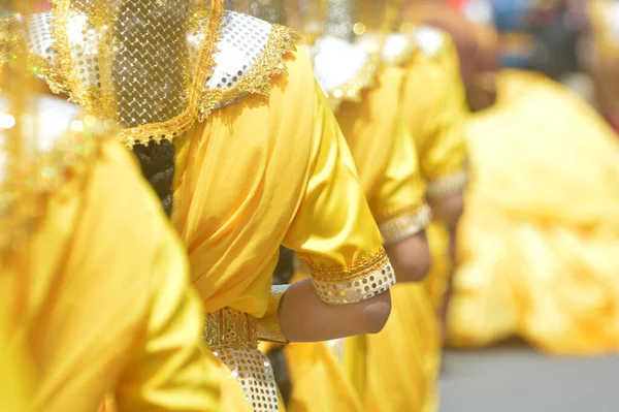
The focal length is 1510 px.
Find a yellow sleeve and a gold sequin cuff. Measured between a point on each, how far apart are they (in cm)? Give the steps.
Yellow sleeve: pixel (336, 221), depth ≈ 190.9 cm
Gold sequin cuff: pixel (354, 280), depth ≈ 196.1 cm
Difference across the image ≈ 8.1 cm
Depth difference = 196.1 − 190.9 = 5.2 cm
Total distance = √(difference across the image² + depth difference²) = √(8.1² + 5.2²) = 9.6 cm
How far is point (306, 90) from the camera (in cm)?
190.4
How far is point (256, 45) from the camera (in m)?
1.92
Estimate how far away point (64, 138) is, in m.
1.52
